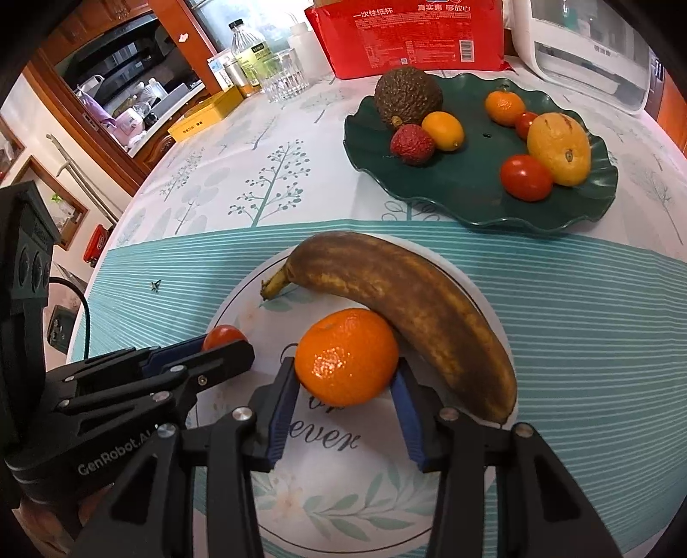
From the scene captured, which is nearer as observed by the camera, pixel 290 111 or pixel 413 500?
pixel 413 500

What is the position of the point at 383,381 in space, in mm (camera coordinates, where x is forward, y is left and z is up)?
(101, -16, -35)

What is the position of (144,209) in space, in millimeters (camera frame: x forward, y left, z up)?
(343, 353, 151)

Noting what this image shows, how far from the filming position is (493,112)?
0.537ft

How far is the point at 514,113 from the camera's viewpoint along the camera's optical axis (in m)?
0.151

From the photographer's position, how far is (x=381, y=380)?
100 millimetres

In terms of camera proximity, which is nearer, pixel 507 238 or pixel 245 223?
pixel 507 238

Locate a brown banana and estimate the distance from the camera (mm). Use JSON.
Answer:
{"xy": [408, 313], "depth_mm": 108}

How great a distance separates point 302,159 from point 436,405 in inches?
9.56

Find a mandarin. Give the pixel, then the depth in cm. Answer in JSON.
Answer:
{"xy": [348, 356], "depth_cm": 9.9}

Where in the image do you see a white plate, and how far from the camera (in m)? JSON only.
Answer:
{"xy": [300, 479], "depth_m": 0.115}

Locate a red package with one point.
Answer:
(408,34)

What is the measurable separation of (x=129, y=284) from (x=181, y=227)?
110 mm

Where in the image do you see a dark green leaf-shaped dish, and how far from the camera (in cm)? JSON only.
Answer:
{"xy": [451, 189], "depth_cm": 15.5}

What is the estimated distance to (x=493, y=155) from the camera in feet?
0.524

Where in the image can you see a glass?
(285, 74)

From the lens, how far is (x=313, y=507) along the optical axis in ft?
0.349

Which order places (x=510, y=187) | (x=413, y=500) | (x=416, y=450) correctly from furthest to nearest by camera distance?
(x=510, y=187)
(x=413, y=500)
(x=416, y=450)

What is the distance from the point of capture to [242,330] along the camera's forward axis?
0.546 ft

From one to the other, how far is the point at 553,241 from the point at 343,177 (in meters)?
0.167

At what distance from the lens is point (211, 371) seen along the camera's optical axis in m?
0.112

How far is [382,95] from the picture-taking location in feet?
0.557

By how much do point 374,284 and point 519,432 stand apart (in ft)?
0.281
